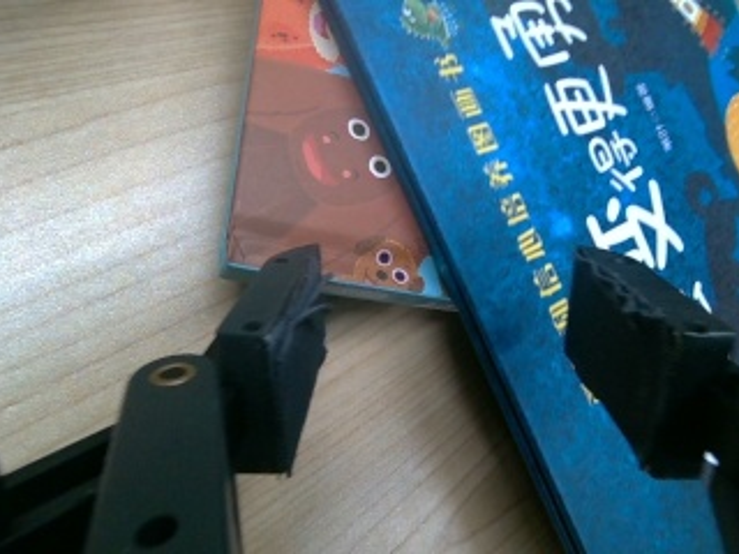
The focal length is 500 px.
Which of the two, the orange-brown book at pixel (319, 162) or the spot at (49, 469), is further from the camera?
the orange-brown book at pixel (319, 162)
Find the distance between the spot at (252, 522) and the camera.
10.9 centimetres
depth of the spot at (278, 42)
11.2 centimetres
